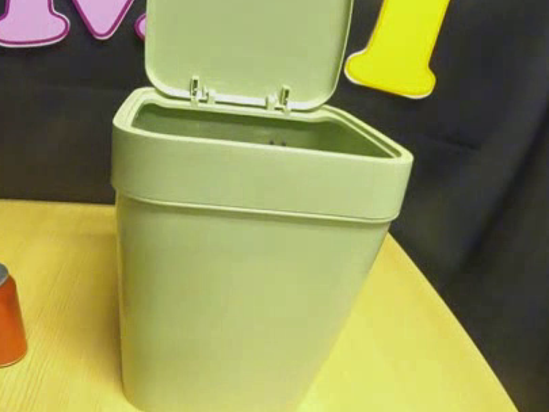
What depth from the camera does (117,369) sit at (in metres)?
0.40

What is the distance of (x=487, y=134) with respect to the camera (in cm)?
72.4

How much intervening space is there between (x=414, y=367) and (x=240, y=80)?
1.360 ft

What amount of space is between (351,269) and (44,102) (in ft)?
1.70

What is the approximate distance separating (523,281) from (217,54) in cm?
73.3

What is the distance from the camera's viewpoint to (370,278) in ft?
2.18

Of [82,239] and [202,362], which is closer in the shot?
[202,362]

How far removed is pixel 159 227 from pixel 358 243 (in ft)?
0.44

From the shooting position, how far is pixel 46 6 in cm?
47.1

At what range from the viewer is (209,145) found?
0.24 metres

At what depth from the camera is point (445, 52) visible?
62.1 centimetres

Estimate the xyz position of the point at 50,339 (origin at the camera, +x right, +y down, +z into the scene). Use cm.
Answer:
(-23.9, 16.5, 41.1)

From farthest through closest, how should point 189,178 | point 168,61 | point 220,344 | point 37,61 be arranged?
point 37,61, point 168,61, point 220,344, point 189,178

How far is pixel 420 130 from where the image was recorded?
0.70 metres

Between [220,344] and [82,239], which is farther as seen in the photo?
[82,239]

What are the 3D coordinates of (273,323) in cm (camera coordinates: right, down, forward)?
(0.1, 9.7, 31.3)

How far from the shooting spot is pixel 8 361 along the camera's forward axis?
0.35 m

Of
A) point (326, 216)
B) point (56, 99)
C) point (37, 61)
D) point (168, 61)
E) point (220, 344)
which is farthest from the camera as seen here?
point (56, 99)

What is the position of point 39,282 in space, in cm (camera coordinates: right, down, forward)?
(-30.1, 11.0, 50.0)

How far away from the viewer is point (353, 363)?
0.47 m

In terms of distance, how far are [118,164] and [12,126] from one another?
461 millimetres

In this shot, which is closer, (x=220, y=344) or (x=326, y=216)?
(x=326, y=216)

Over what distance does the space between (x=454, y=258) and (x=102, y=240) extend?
706 mm
